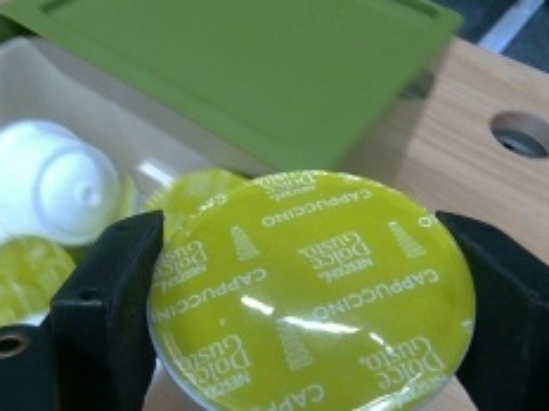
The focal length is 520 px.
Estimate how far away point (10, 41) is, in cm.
19.1
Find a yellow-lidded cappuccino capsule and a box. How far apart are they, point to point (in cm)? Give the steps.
Yellow-lidded cappuccino capsule: at (313, 301), depth: about 7.2 cm
Box: at (285, 69), depth: about 18.0 cm
Difference across the image: about 6.6 cm
Depth difference = 18.0 - 7.2 = 10.8 cm
Total distance = sqrt(difference across the image^2 + depth difference^2) = sqrt(6.6^2 + 10.8^2) = 12.7 cm
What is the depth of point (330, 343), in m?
0.068
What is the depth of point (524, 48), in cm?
148.2
